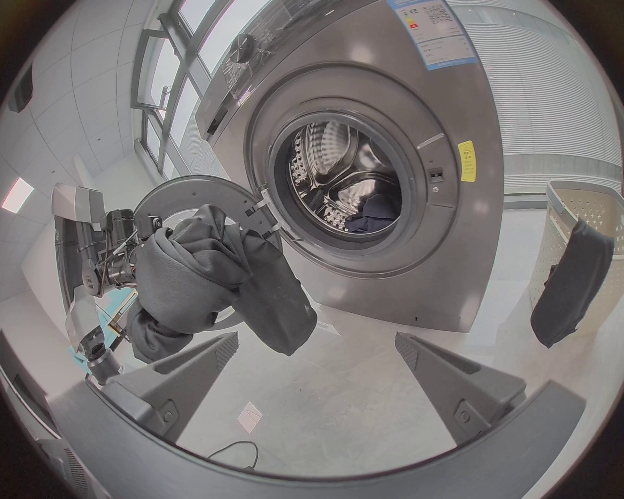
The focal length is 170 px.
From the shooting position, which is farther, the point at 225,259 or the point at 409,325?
the point at 409,325

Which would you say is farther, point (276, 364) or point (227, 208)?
point (276, 364)

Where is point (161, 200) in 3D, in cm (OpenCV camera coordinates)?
(-35.7, -11.6, 30.7)

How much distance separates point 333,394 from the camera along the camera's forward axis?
0.40 metres

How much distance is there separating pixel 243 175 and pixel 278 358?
0.65 meters

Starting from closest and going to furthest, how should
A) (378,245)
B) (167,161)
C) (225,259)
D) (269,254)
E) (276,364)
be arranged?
1. (225,259)
2. (269,254)
3. (378,245)
4. (276,364)
5. (167,161)

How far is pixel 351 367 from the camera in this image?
1.476 feet

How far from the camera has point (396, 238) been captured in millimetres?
300

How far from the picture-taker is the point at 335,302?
2.028 ft

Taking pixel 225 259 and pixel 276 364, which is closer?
pixel 225 259

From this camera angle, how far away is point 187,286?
0.456ft

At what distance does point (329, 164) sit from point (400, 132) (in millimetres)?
429

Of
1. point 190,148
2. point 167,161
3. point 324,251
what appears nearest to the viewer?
point 324,251

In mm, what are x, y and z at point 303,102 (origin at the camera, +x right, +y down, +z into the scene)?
(-14, -237, 220)

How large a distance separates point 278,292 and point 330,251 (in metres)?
0.22

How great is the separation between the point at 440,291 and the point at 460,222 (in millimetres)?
177

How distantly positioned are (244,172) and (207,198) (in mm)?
117

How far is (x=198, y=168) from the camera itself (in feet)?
6.16

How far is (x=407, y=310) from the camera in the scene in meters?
0.41

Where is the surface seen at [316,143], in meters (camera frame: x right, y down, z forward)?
(0.015, -0.389, 0.560)

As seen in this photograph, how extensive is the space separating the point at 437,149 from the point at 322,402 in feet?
2.10

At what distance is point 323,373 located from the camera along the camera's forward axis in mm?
470

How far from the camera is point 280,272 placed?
248 millimetres
